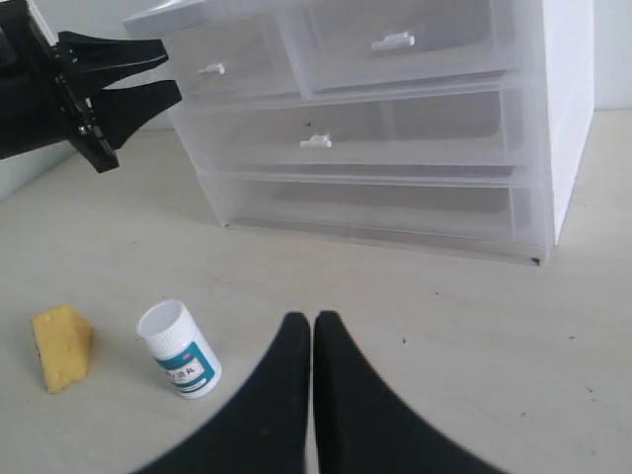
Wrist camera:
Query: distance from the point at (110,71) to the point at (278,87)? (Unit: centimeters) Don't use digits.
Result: fourteen centimetres
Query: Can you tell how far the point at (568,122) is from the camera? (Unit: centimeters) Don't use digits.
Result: thirty-nine centimetres
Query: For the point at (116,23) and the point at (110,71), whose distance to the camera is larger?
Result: the point at (116,23)
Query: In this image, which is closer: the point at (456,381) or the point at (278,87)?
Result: the point at (456,381)
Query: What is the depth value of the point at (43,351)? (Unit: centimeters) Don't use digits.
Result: forty-three centimetres
